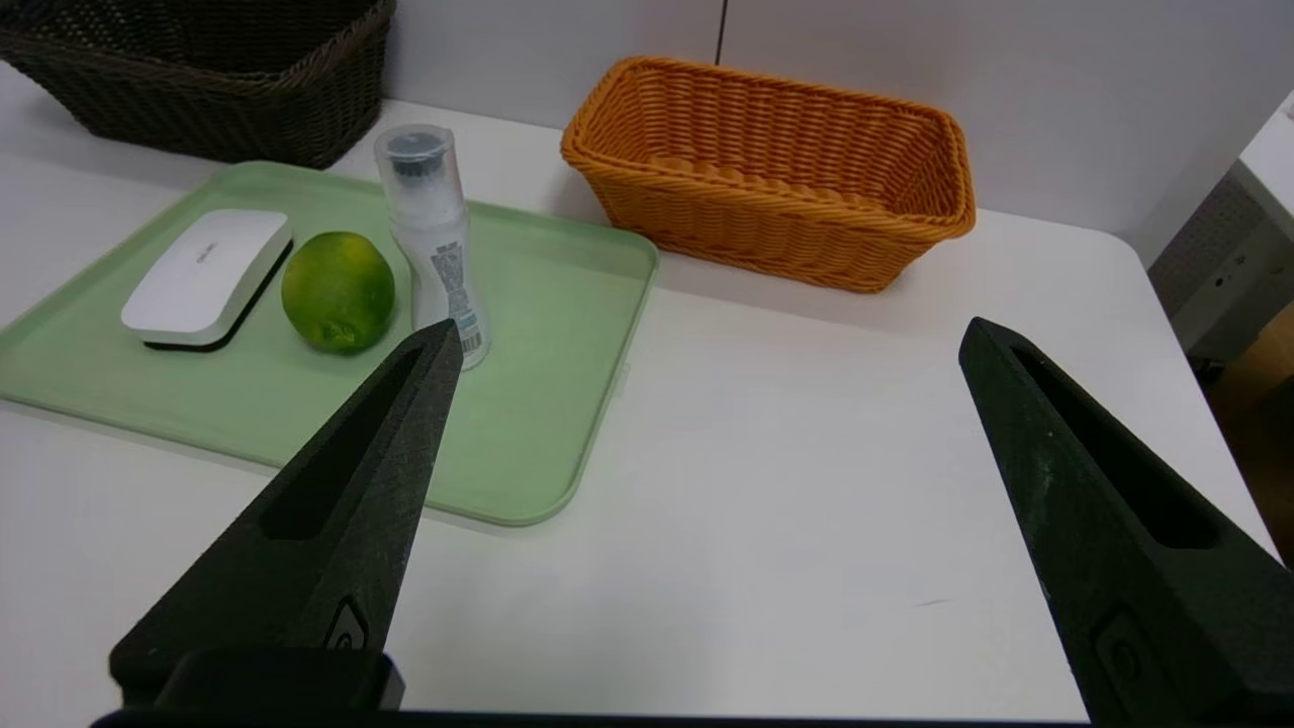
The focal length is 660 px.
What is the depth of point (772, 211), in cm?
43.7
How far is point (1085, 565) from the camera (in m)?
0.082
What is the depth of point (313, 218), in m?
0.525
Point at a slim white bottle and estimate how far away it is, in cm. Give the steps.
Position in the image: (416, 148)
Endpoints: (405, 253), (468, 241)
Apparent span = sqrt((468 - 405)**2 + (253 - 241)**2) = 64 px
Actual span ~ 3.4 cm
Distance from the camera = focal length * actual span / apparent span = 660 * 3.4 / 64 = 35.1 cm
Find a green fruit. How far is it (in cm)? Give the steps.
Position in the image: (339, 281)
Endpoints: (338, 232), (338, 352)
Apparent span = 352 - 232 = 120 px
Actual span ~ 7.6 cm
Distance from the camera = focal length * actual span / apparent span = 660 * 7.6 / 120 = 41.8 cm
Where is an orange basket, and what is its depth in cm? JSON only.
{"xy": [703, 140], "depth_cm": 59.8}
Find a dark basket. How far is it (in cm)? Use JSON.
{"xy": [222, 79], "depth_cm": 47.5}
